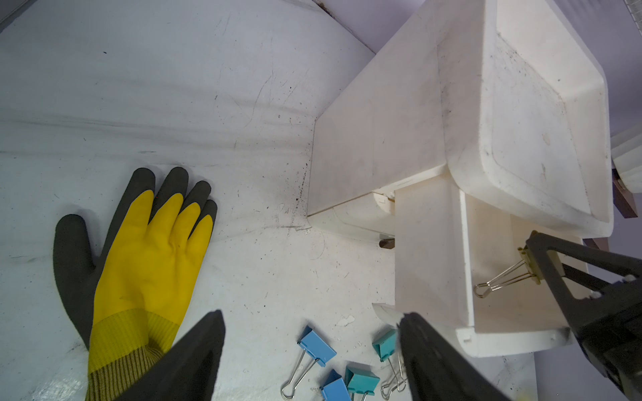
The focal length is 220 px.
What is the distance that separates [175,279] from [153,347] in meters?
0.062

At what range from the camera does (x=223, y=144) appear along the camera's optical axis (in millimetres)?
323

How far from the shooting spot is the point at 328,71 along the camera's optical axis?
0.454 m

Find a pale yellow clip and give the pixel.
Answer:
(529, 264)

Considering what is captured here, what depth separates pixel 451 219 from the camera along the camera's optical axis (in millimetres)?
170

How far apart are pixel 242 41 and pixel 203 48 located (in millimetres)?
68

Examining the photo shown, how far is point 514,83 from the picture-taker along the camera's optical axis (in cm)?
22.7

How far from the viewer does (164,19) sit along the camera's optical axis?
1.060ft

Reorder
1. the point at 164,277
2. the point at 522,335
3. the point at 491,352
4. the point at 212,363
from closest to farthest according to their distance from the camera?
the point at 212,363, the point at 491,352, the point at 522,335, the point at 164,277

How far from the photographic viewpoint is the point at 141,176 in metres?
0.250

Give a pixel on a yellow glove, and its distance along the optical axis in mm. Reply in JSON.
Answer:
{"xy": [145, 257], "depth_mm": 233}

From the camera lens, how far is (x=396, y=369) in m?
0.374

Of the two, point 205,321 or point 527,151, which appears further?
point 527,151

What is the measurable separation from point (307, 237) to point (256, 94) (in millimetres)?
232

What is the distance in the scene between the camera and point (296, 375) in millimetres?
300

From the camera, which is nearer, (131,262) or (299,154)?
(131,262)

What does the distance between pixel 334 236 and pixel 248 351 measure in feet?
0.626

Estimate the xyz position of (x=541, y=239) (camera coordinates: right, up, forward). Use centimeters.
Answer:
(21.7, -3.8, 21.7)

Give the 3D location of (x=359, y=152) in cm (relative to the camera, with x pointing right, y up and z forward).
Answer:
(5.0, 4.9, 26.3)
